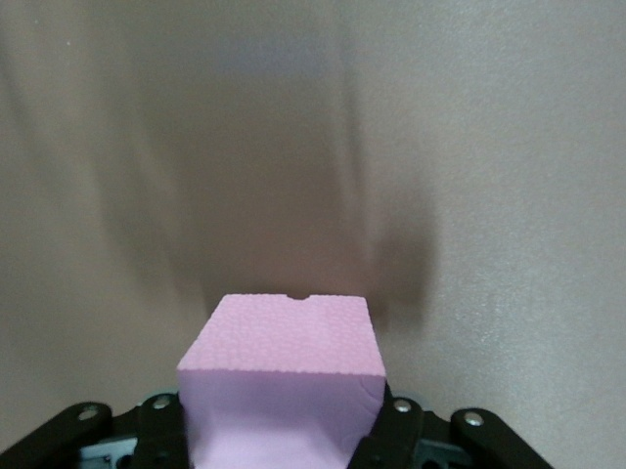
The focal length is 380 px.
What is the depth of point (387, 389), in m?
0.124
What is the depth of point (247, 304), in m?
0.153
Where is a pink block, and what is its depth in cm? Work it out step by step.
Position in the image: (281, 375)
Edges: (179, 381), (384, 381)
Size in pixels = 384 − 179 = 205 px
Actual size ≈ 6.0 cm
Depth = focal length × actual size ÷ size in pixels = 380 × 6.0 ÷ 205 = 11.1 cm
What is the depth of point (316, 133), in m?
0.147
